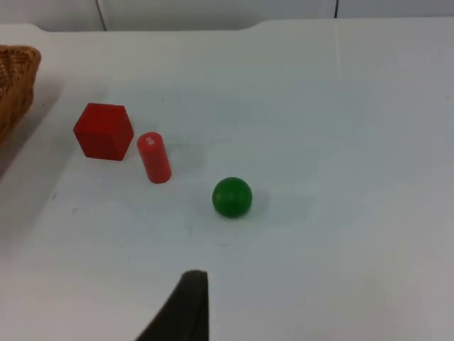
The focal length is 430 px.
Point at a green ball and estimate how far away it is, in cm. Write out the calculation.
Position in the image: (232, 195)
Edge pixels: (212, 197), (252, 197)
Span in the image = 252 − 212 = 40 px
Physical span ≈ 4.2 cm
Depth = focal length × physical span / span in the image = 430 × 4.2 / 40 = 45.1 cm
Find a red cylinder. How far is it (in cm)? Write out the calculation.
Position in the image: (150, 143)
Edge pixels: (142, 161), (166, 154)
Span in the image = √((166 − 142)² + (161 − 154)²) = 25 px
Physical span ≈ 2.7 cm
Depth = focal length × physical span / span in the image = 430 × 2.7 / 25 = 46.4 cm
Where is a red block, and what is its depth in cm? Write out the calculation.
Position in the image: (103, 129)
Edge pixels: (73, 129), (133, 134)
Span in the image = √((133 − 73)² + (134 − 129)²) = 60 px
Physical span ≈ 7.6 cm
Depth = focal length × physical span / span in the image = 430 × 7.6 / 60 = 54.5 cm
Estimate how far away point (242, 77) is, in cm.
64.3
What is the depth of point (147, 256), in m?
0.452
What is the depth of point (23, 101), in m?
0.545
